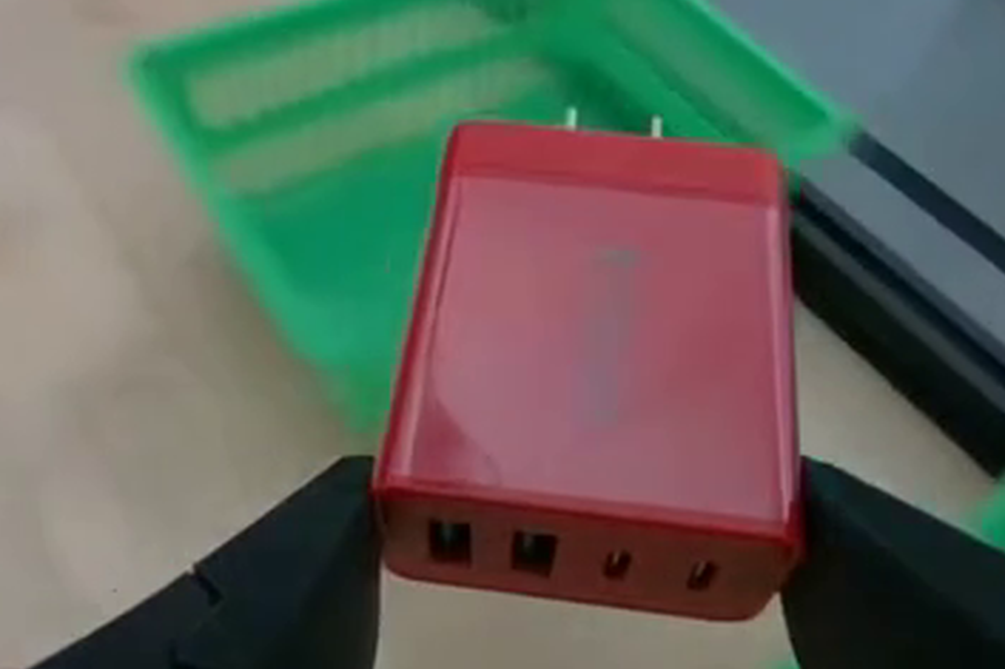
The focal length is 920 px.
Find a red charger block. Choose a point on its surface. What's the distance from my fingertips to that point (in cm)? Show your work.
Where the fingertips would meet: at (574, 494), depth ≈ 10.9 cm
Red charger block: at (585, 471), depth ≈ 10.2 cm
Forward = object depth - fingertip depth = 10.2 - 10.9 = -0.7 cm
Right of the fingertips ≈ 0.0 cm
Down from the fingertips ≈ -0.4 cm
Distance = sqrt(forward^2 + right^2 + down^2) = sqrt((-0.7)^2 + 0.0^2 + (-0.4)^2) = 0.8 cm
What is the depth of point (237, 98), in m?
0.245
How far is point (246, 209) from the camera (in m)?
0.264
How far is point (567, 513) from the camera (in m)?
0.099
